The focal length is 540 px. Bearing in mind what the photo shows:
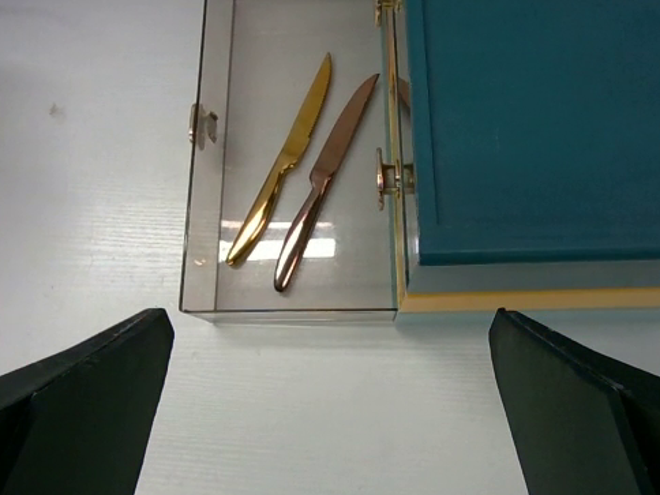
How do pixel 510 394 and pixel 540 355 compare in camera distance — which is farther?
pixel 510 394

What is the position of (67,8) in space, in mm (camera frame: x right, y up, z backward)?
(-265, 241, -534)

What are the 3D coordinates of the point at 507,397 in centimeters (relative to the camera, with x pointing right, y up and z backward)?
(4.4, -3.7, -13.2)

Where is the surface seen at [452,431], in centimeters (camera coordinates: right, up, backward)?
(9.4, -14.2, -41.4)

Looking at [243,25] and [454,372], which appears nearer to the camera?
[454,372]

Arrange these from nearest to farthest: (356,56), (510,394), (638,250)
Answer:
1. (510,394)
2. (638,250)
3. (356,56)

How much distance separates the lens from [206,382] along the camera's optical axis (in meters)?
0.435

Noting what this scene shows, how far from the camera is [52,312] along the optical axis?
0.457 metres

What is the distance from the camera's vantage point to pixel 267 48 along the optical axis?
0.508m

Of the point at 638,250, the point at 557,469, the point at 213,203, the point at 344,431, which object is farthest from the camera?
the point at 213,203

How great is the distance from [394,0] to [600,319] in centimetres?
30.3

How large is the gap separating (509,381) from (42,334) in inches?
17.05

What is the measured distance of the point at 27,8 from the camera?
21.15 inches

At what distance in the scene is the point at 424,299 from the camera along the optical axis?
0.302 m

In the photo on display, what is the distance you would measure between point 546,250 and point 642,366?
27.7cm

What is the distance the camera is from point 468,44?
23.9 cm

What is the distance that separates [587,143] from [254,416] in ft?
1.042

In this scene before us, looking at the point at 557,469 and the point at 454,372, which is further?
the point at 454,372

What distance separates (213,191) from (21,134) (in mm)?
203

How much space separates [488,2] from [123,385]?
223 millimetres

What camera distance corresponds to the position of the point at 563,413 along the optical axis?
0.334 feet

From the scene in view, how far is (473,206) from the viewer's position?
21.9cm

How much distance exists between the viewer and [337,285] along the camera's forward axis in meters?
0.448
